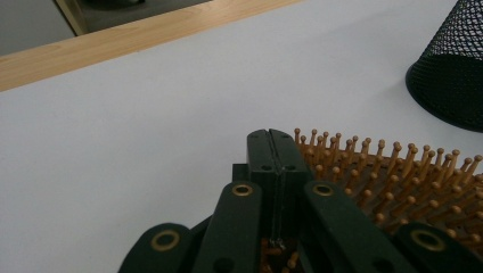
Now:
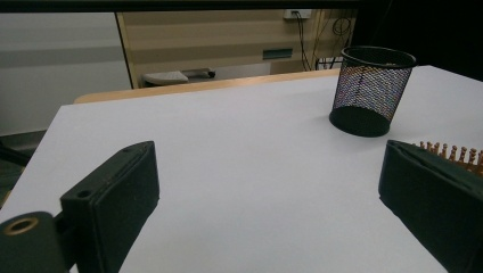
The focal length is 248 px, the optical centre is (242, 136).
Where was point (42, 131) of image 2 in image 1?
out of view
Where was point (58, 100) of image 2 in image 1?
out of view
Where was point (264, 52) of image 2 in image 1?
out of view
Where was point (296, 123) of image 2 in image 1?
[356, 112]
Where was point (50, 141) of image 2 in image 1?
out of view
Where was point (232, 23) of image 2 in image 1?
out of view
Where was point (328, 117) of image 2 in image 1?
[406, 85]
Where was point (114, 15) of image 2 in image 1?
out of view
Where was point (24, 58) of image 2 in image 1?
out of view
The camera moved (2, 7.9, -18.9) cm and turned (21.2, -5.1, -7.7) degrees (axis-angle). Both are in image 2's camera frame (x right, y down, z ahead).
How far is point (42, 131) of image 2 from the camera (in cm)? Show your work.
Match in image 1: out of view, so can't triangulate
Depth ≈ 133.5 cm
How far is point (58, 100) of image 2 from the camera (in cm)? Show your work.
Match in image 1: out of view, so can't triangulate
Depth ≈ 128.6 cm
